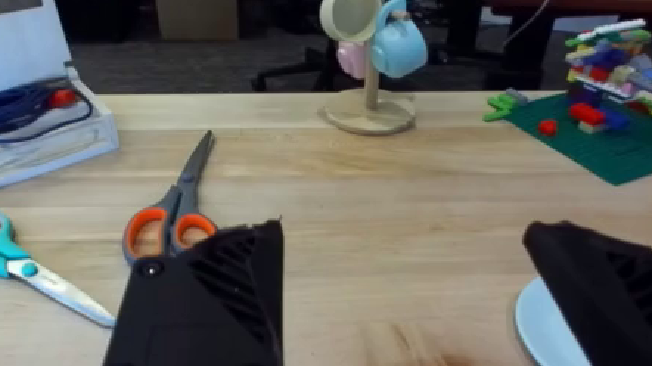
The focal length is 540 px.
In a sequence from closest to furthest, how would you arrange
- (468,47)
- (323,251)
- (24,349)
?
(24,349), (323,251), (468,47)

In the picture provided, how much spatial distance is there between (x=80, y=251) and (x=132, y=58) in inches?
108.83

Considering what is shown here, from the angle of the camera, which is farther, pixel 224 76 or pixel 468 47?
pixel 224 76

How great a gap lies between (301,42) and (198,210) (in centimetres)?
284.7

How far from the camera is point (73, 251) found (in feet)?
1.38

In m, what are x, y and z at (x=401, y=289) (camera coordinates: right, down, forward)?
(0.056, 0.079, 0.402)

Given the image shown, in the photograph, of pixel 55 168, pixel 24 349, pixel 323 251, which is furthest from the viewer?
pixel 55 168

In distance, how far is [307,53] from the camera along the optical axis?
110.89 inches

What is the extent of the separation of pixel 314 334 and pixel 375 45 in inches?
11.66

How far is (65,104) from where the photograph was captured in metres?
0.54

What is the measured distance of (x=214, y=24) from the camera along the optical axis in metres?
3.10

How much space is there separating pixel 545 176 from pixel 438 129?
0.402 feet

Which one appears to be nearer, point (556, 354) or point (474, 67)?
point (556, 354)

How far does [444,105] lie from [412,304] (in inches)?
12.79

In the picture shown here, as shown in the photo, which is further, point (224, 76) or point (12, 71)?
point (224, 76)

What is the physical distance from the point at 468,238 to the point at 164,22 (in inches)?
118.35

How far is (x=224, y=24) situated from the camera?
10.197ft

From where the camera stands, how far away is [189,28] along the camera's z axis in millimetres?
3115

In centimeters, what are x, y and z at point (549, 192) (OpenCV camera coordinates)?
(20.5, 0.9, 51.2)

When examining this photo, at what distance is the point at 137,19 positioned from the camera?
3413 mm

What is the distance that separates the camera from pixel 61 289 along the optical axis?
1.230 feet

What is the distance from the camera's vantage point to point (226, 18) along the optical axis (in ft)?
10.14

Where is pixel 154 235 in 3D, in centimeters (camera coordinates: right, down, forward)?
(-14.3, 4.4, 43.8)
